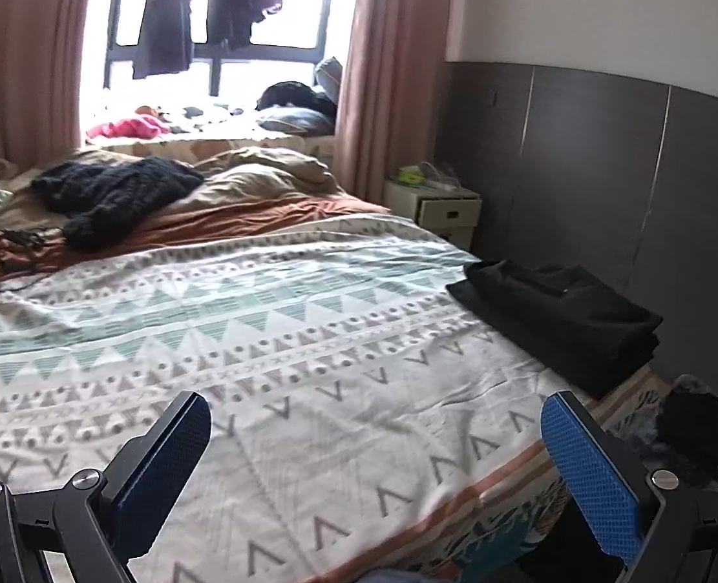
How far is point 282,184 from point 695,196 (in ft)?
5.041

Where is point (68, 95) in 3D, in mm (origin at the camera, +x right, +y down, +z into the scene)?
(-1208, -786, 1156)

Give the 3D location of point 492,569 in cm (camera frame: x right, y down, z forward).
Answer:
(21.1, 45.8, 50.4)

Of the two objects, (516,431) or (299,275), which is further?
(299,275)

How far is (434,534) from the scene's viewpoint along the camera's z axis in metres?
0.369

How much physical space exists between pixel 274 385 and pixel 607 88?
1.670 metres

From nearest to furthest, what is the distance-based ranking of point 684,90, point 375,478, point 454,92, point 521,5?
point 375,478 → point 684,90 → point 521,5 → point 454,92

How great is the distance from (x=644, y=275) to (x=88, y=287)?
6.044 ft

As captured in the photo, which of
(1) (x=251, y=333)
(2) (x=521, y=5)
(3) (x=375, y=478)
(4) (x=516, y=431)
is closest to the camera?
(3) (x=375, y=478)

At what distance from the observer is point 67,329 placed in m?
0.594

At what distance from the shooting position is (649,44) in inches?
40.40

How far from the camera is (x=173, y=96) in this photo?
206.4 centimetres

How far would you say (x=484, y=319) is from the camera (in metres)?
0.751

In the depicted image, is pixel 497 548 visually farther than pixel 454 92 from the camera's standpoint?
No

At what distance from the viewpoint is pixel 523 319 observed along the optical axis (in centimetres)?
68.9

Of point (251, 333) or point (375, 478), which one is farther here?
point (251, 333)

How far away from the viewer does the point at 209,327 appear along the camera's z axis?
0.666 meters

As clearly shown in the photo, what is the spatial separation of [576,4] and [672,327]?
4.872 ft

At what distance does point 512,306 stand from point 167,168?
109.6 cm

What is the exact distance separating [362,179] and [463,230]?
1.892 feet

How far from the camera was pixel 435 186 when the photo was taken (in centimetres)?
193.0

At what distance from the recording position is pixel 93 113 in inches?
64.00

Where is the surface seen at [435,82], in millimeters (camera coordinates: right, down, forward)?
(424, -1179, 1985)
